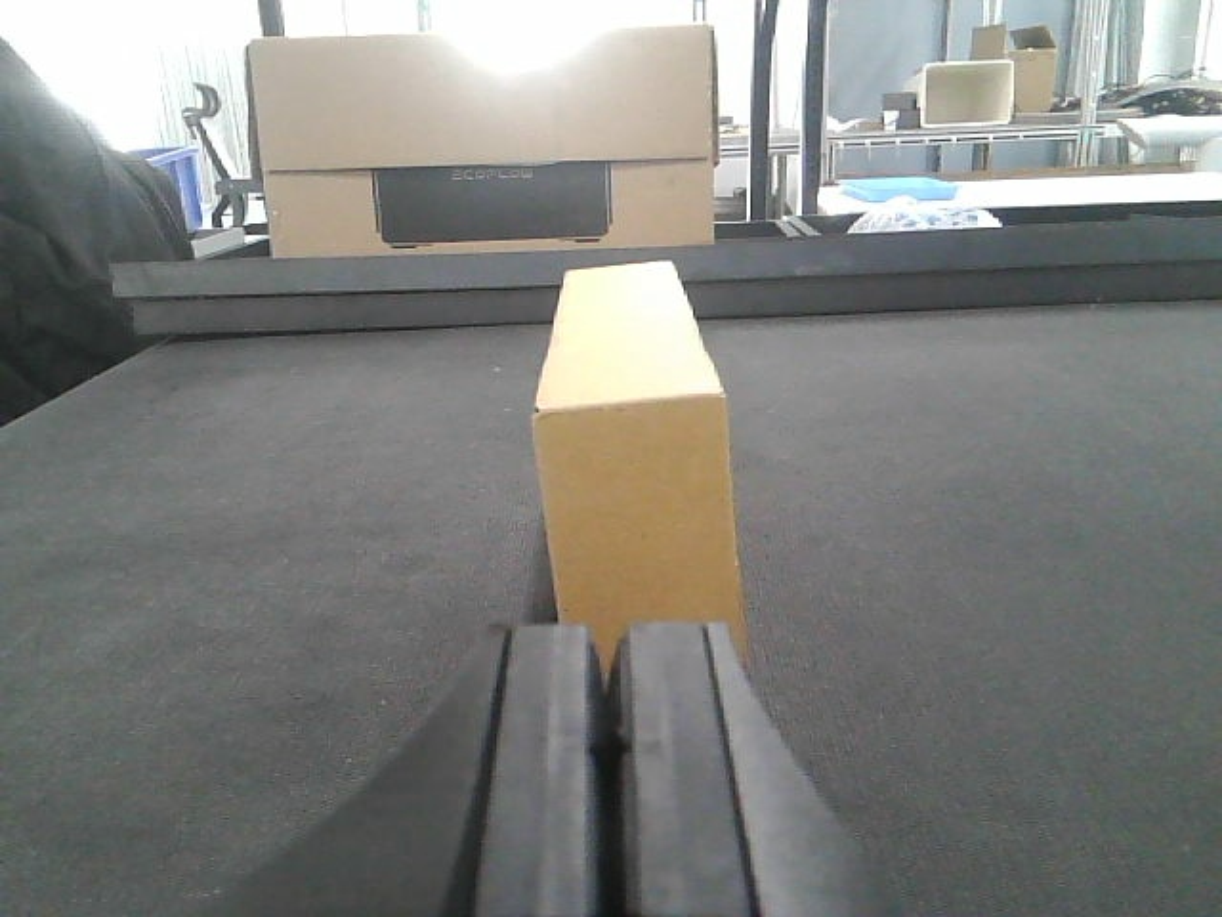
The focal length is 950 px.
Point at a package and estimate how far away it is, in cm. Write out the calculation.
Pixel: (634, 449)
Opposite edges: (539, 476), (730, 452)
Size in the image = √((730 - 539)² + (476 - 452)²) = 193 px
Physical size ≈ 5.5 cm
Depth = focal length × physical size / size in the image = 950 × 5.5 / 193 = 27.1 cm
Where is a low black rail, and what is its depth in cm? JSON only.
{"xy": [764, 268], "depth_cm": 98.2}
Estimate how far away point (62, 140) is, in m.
1.14
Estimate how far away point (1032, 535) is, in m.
0.49
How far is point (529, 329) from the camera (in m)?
0.98
